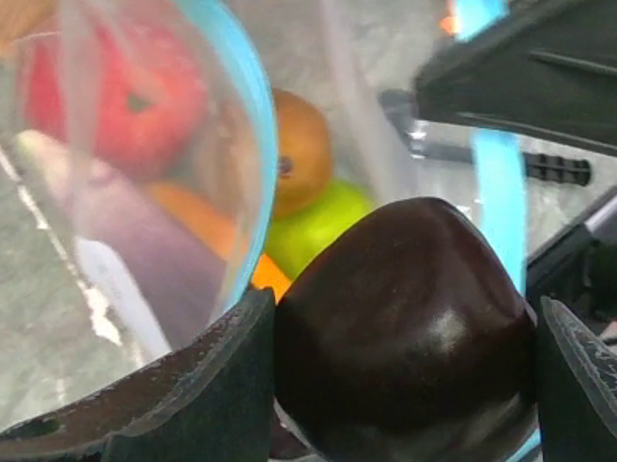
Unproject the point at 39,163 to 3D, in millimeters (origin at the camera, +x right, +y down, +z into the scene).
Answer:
(-125, -32, 348)

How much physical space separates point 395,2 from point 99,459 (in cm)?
44.5

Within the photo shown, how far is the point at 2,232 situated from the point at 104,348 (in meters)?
0.071

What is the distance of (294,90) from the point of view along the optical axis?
419mm

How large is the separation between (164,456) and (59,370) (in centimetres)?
27.9

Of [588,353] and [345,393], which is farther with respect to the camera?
[345,393]

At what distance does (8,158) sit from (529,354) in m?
0.287

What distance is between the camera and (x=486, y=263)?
0.131m

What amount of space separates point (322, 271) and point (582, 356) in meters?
0.058

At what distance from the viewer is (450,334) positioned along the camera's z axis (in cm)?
12.4

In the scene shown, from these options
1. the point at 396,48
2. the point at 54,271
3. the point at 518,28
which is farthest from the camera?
the point at 396,48

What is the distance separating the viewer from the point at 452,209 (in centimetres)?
13.9

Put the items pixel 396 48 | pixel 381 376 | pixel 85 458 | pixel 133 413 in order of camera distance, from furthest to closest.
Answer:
pixel 396 48
pixel 381 376
pixel 133 413
pixel 85 458

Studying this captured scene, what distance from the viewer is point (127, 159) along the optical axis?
30.3 cm

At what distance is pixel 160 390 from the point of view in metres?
0.096

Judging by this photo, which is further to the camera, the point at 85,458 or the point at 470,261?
the point at 470,261

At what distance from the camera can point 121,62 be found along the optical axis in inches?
11.64

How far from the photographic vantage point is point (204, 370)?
101 mm

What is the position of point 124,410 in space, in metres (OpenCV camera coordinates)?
(-0.022, 0.022, 0.089)

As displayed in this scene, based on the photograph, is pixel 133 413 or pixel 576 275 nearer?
pixel 133 413

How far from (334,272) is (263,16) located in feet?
1.025

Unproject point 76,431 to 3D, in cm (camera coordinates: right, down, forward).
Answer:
(-2.5, 2.2, 8.1)

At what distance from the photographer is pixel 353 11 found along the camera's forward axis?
0.448 m
